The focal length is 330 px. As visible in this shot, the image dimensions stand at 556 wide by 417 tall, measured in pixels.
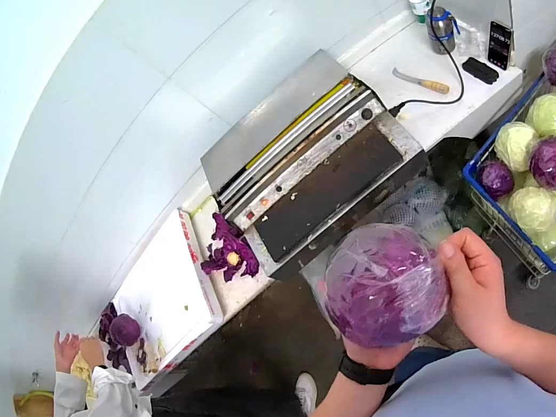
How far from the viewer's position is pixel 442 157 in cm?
134.7

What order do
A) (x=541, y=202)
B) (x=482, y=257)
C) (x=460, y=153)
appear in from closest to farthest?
(x=482, y=257)
(x=541, y=202)
(x=460, y=153)

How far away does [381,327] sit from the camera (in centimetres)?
25.6

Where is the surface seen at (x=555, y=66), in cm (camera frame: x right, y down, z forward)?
(63.0, -36.5, 51.8)

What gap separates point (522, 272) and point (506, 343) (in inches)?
47.61

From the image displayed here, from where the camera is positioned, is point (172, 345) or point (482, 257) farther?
point (172, 345)

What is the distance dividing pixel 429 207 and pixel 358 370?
931mm

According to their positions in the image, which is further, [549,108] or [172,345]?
[172,345]

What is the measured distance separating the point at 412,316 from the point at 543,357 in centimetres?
15.6

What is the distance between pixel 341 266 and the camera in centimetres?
28.2

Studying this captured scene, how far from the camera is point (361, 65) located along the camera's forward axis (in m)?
0.97

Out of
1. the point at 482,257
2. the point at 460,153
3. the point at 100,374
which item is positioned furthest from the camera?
the point at 460,153

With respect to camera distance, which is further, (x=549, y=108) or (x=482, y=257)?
(x=549, y=108)

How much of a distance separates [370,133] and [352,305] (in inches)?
22.50

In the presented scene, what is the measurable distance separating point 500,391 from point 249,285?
78.6cm

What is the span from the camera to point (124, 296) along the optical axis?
1327 millimetres

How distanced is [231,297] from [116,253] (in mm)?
555

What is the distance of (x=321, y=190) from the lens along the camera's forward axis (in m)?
0.77

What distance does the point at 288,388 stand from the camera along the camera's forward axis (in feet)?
5.13

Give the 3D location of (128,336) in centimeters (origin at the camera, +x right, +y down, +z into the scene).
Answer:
(-61.1, 46.9, 111.2)

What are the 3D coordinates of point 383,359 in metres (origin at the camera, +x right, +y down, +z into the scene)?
(0.116, 0.177, 0.340)

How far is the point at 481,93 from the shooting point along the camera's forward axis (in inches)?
28.24

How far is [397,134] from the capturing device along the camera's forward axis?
2.342 ft
